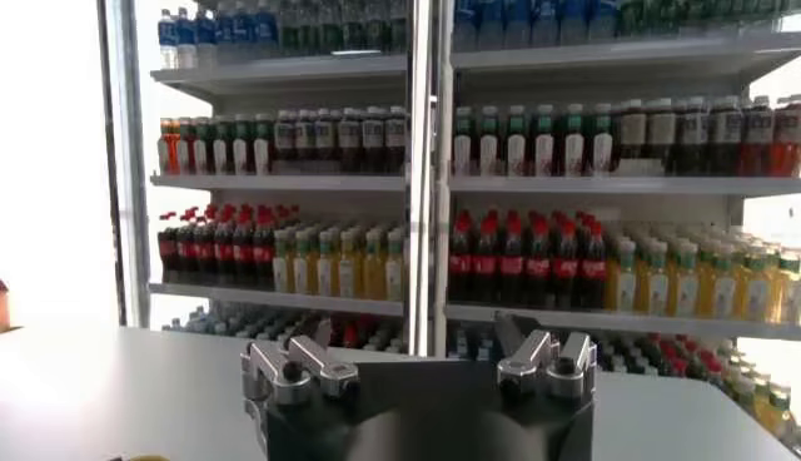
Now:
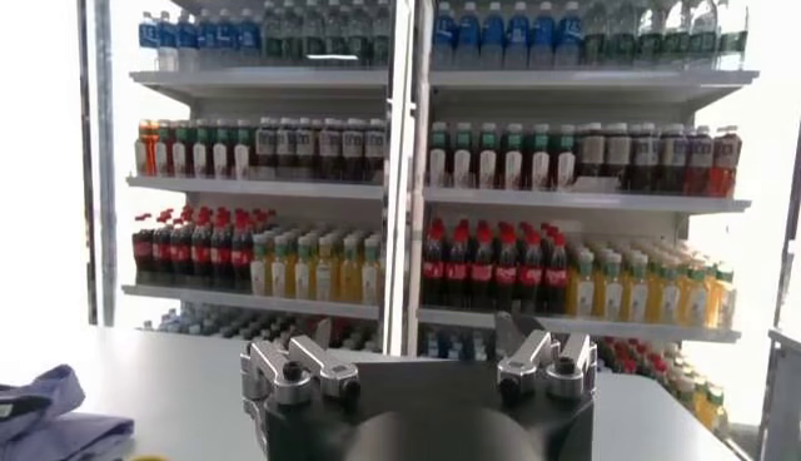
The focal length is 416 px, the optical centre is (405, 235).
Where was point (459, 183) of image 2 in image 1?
[487, 171]
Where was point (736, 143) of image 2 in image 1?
[799, 114]
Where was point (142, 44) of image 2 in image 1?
[161, 42]
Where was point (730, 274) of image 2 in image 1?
[796, 263]
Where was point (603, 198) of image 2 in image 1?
[645, 182]
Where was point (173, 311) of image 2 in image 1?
[201, 309]
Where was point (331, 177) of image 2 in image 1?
[351, 169]
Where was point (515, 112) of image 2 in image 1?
[545, 92]
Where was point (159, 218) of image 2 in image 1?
[183, 216]
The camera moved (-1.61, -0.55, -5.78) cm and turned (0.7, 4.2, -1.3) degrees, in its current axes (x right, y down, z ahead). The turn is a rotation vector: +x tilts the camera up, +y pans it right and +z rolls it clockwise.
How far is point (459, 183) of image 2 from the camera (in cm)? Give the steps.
Match in image 1: (487, 171)
Lens distortion: small
With the camera's turn undone = (487, 171) rotated by (-0.7, -4.2, 1.3) degrees = (457, 178)
Disparity in y = 178 - 183 = -5 px, too small to triangulate
Depth ≈ 122.7 cm
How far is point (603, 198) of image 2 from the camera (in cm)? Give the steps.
Match in image 1: (645, 182)
Lens distortion: small
With the camera's turn undone = (645, 182) rotated by (-0.7, -4.2, 1.3) degrees = (607, 194)
Disparity in x = 607 - 603 = 4 px, too small to triangulate
Depth ≈ 113.4 cm
